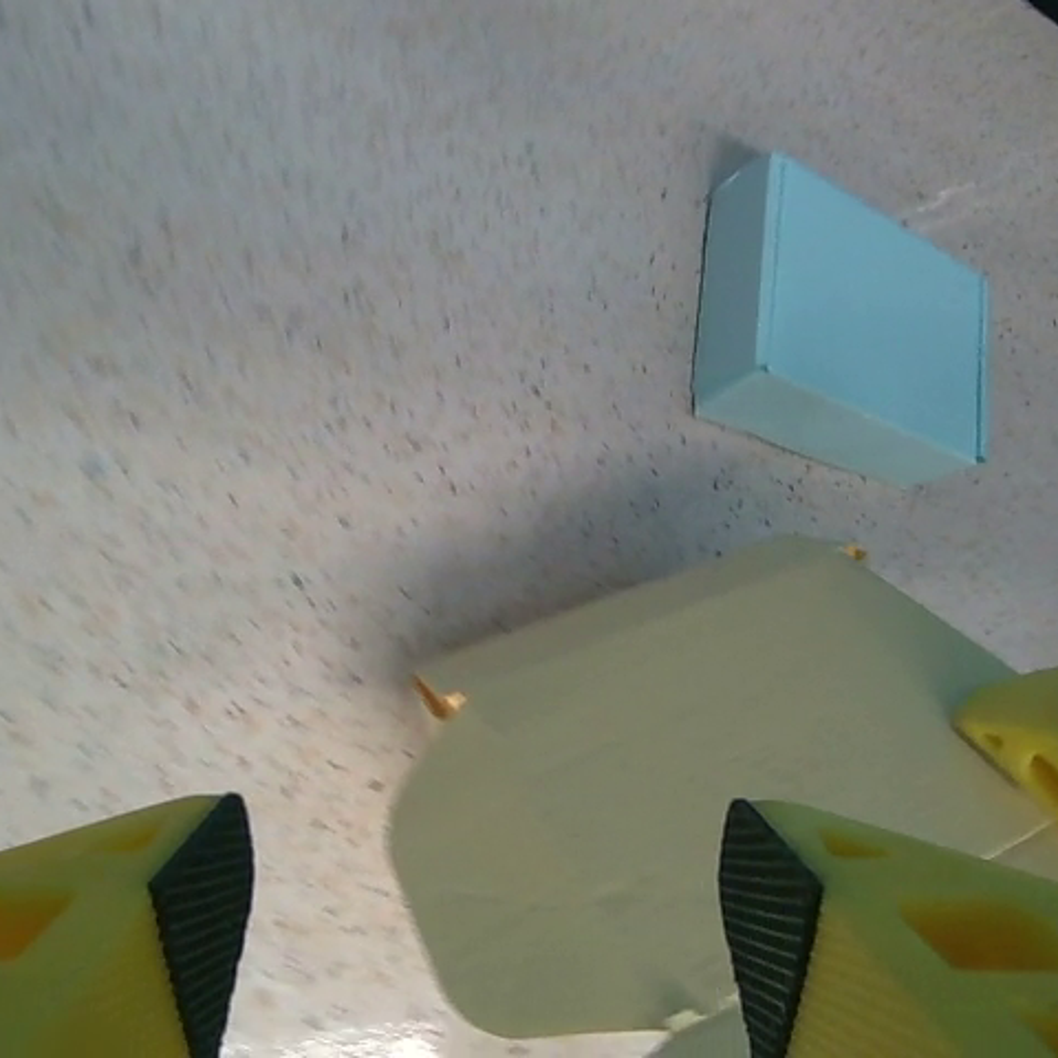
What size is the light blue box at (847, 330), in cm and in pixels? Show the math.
Actual size ≈ 12.1 cm
Endpoints: (835, 465), (859, 199)
Size in pixels = √((859 - 835)² + (465 - 199)²) = 267 px
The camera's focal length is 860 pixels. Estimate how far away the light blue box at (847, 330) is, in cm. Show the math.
Distance from the camera = focal length · actual size / size in pixels = 860 · 12.1 / 267 = 39.0 cm
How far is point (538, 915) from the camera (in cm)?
19.5
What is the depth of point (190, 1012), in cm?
7.8
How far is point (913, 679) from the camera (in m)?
0.235
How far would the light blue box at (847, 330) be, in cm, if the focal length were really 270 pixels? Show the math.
Distance from the camera = focal length · actual size / size in pixels = 270 · 12.1 / 267 = 12.2 cm
